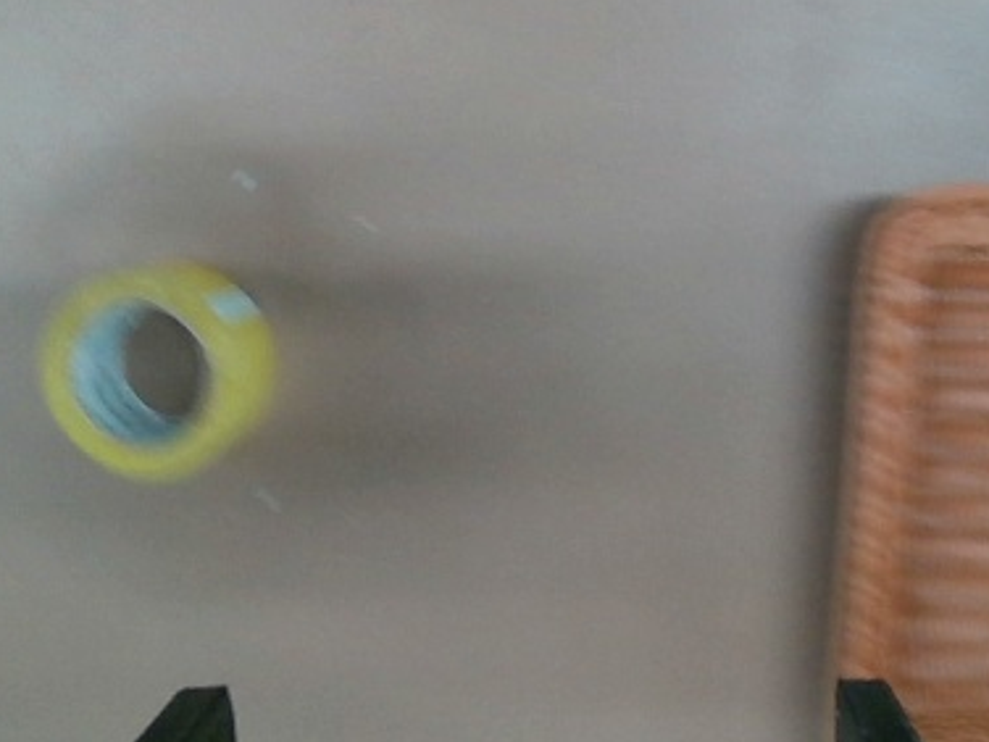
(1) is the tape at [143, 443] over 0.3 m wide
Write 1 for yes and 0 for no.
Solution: 0
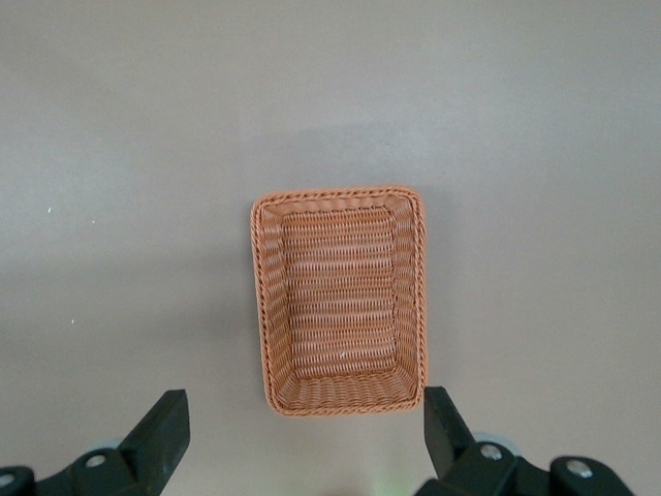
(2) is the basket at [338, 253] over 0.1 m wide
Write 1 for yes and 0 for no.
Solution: 1
